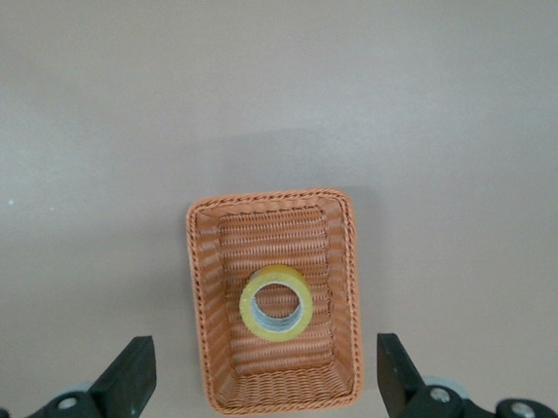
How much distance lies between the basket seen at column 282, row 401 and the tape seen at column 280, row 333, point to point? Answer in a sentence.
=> The basket seen at column 282, row 401 and the tape seen at column 280, row 333 are 10.9 cm apart.
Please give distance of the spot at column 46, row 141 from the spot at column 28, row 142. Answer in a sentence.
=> The straight-line distance between the spot at column 46, row 141 and the spot at column 28, row 142 is 2.8 cm.
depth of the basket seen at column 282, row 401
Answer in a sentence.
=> The basket seen at column 282, row 401 is at a depth of 58.5 cm.
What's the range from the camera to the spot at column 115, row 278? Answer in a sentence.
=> The depth at the spot at column 115, row 278 is 62.2 cm.
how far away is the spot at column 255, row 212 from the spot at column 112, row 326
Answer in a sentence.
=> The actual distance between the spot at column 112, row 326 and the spot at column 255, row 212 is close to 30.3 cm.
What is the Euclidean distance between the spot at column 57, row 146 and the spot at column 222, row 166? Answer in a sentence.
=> The actual distance between the spot at column 57, row 146 and the spot at column 222, row 166 is close to 26.2 cm.
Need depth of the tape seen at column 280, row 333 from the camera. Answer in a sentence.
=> The distance from the camera to the tape seen at column 280, row 333 is 57.8 cm.
